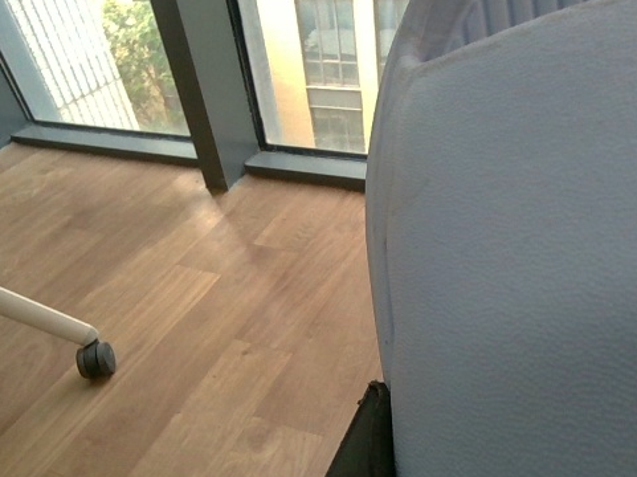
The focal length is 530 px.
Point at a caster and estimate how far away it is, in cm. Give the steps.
Location: (94, 359)
Opposite edges: (93, 343), (98, 376)
Size in pixels = √((98 - 93)² + (376 - 343)²) = 33 px
Real size ≈ 5.5 cm
Depth = focal length · real size / size in pixels = 530 · 5.5 / 33 = 88.3 cm
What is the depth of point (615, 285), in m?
0.061
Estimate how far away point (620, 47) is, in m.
0.067
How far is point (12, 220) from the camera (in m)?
1.288
